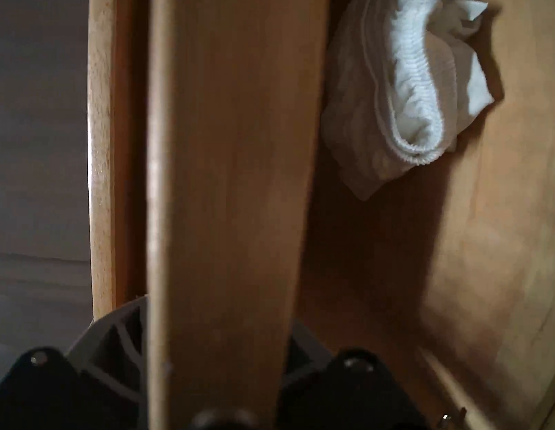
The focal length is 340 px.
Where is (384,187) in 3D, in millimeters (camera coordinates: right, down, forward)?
(88, -22, 288)

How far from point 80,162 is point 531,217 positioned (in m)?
0.978

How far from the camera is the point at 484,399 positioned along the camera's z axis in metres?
0.169

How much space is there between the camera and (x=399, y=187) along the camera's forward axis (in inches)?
10.50

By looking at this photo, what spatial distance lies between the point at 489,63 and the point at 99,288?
246 mm

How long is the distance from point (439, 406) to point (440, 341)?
0.038m

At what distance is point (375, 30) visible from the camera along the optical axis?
18.9 cm

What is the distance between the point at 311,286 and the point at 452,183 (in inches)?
6.32

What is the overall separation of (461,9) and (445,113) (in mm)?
57

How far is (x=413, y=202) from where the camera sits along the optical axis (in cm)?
24.9

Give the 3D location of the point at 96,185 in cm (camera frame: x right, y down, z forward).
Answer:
(-9.0, -1.5, 15.6)

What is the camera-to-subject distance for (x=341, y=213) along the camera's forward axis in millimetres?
368

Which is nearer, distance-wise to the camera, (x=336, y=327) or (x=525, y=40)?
(x=525, y=40)

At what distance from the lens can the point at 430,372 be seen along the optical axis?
21.4 centimetres

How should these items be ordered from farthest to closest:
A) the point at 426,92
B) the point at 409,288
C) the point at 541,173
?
the point at 409,288 → the point at 426,92 → the point at 541,173

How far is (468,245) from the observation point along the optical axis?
196mm

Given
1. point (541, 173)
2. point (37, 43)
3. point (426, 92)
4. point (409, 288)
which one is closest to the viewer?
point (541, 173)

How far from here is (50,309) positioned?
0.921m

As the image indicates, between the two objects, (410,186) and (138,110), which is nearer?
(138,110)

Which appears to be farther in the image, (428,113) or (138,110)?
(428,113)

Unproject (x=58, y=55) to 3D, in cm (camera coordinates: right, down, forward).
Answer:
(-58.0, -43.7, 77.1)

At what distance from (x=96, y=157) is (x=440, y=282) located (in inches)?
8.37

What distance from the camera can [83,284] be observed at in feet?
3.037
